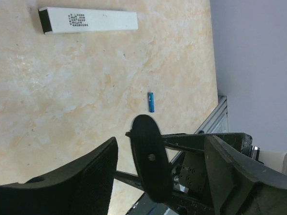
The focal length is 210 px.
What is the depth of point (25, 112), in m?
0.259
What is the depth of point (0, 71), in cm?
23.2
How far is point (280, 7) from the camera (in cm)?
56.5
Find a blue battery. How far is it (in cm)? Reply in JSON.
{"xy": [150, 102], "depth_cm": 44.6}
